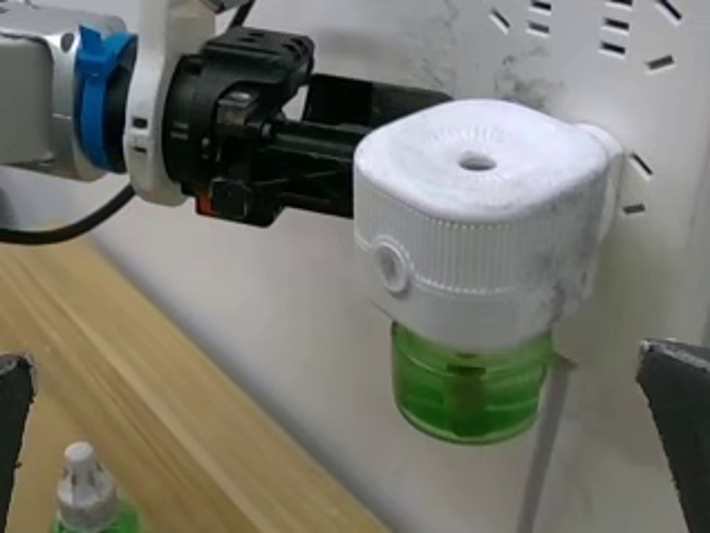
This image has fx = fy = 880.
Input: What is the longest dimension of the heater at (478, 209)?
A: 0.162 m
B: 0.094 m
Output: B
Input: Planning a pinch grasp on the heater at (478, 209): how wide is it?
A: 0.024 m
B: 0.015 m
C: 0.039 m
D: 0.063 m
Output: D
